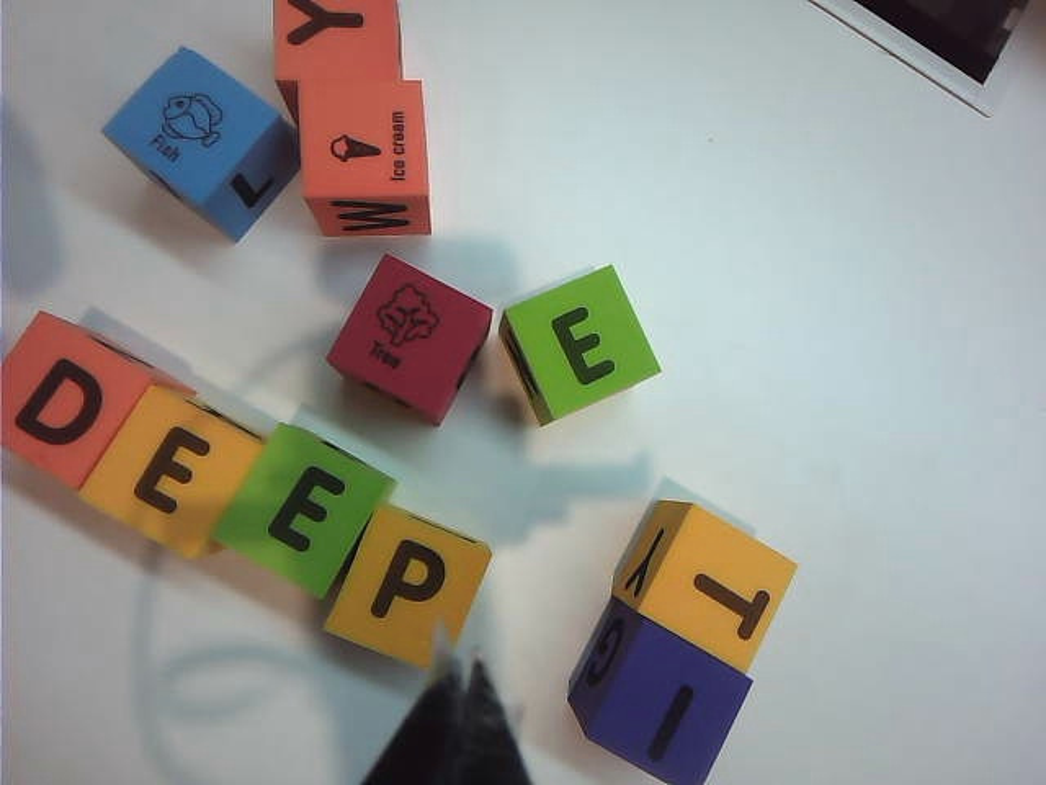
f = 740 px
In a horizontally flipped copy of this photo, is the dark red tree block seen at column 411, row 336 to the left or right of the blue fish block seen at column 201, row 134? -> left
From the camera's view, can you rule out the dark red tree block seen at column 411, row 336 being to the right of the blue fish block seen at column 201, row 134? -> no
